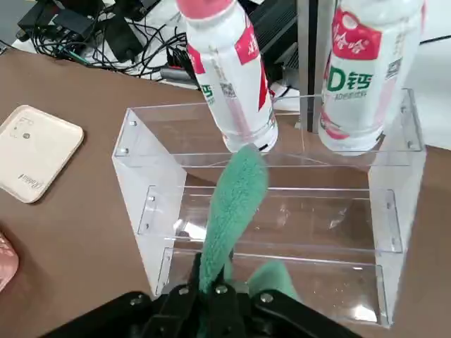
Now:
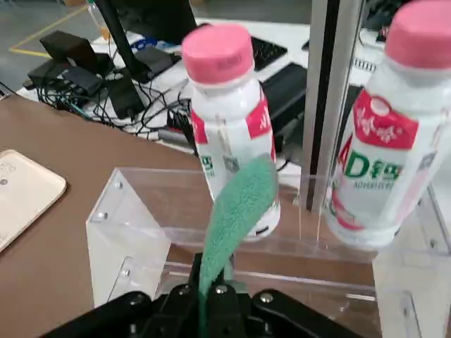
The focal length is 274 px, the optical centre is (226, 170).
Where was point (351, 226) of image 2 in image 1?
[337, 135]
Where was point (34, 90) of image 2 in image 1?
[29, 41]
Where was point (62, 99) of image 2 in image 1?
[59, 48]
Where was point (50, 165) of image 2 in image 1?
[64, 116]
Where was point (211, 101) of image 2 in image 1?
[203, 32]
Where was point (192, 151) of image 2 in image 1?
[195, 87]
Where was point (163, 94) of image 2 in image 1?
[159, 31]
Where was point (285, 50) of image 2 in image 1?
out of view
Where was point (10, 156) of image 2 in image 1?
[26, 111]
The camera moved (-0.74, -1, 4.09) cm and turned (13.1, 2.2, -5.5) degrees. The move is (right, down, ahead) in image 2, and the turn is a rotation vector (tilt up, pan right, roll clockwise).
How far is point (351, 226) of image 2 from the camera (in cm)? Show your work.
Same point in image 1: (337, 135)
Lens distortion: small
Corrected for the turn = (337, 135) rotated by (-13.1, -2.2, 5.5) degrees = (325, 208)
Shift in x = 325 - 351 = -26 px
Pixels from centre = 325 - 226 = 99 px
Depth = (focal length * move right - pixels from centre * move ahead) / shift = (274 * (-0.74) - 99 * 4.09) / (-26) = (-202.76 - 404.91) / (-26) = -607.67 / (-26) = 23.4 cm
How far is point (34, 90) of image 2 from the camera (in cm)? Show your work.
Same point in image 1: (29, 41)
Lens distortion: small
Corrected for the turn = (29, 41) rotated by (-13.1, -2.2, 5.5) degrees = (40, 92)
Shift in x = 40 - 34 = 6 px, too small to triangulate
Depth ~ 98.0 cm
